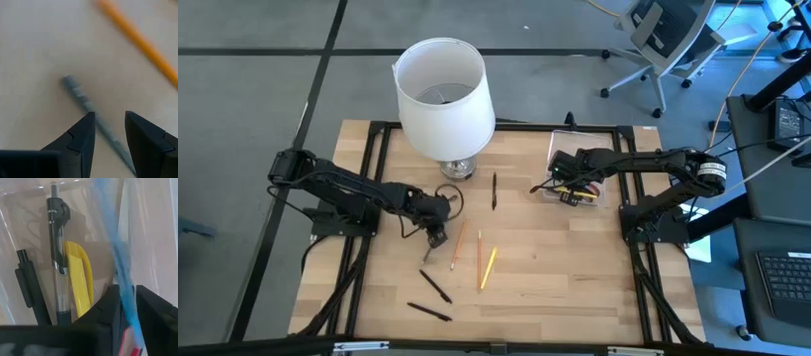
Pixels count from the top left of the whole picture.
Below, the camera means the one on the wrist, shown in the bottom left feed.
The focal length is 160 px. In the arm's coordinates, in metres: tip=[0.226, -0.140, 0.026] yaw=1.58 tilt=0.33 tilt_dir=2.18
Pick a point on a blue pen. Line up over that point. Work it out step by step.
Blue pen: pixel (117, 267)
Spot straight below the gripper: (110, 281)
Error right in the picture ≈ 0.007 m
Error up in the picture ≈ 0.013 m
Picture right, in the arm's axes = (cos(yaw), sin(yaw)) = (cos(1.58), sin(1.58)) = (-0.009, 1.000)
Picture up, in the arm's axes = (-sin(yaw), cos(yaw)) = (-1.000, -0.009)
Move = error right · picture right + error up · picture up = 0.007 · (-0.009, 1.000) + 0.013 · (-1.000, -0.009) = (-0.013, 0.007) m
Target = tip + move = (0.226, -0.140) + (-0.013, 0.007) = (0.213, -0.133) m
Length of the move = √((-0.013)² + 0.007²) = 0.015 m
Lined up already (within 0.02 m)? 0.015 < 0.02, so yes
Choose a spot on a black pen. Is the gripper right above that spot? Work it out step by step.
Black pen: pixel (56, 252)
Spot straight below the gripper: (110, 281)
Error right in the picture ≈ -0.044 m
Error up in the picture ≈ 0.027 m
Picture right, in the arm's axes = (cos(yaw), sin(yaw)) = (cos(1.58), sin(1.58)) = (-0.009, 1.000)
Picture up, in the arm's axes = (-sin(yaw), cos(yaw)) = (-1.000, -0.009)
Move = error right · picture right + error up · picture up = -0.044 · (-0.009, 1.000) + 0.027 · (-1.000, -0.009) = (-0.027, -0.044) m
Target = tip + move = (0.226, -0.140) + (-0.027, -0.044) = (0.199, -0.184) m
Length of the move = √((-0.027)² + (-0.044)²) = 0.052 m
Lined up (within 0.02 m)? 0.052 ≥ 0.02, so no
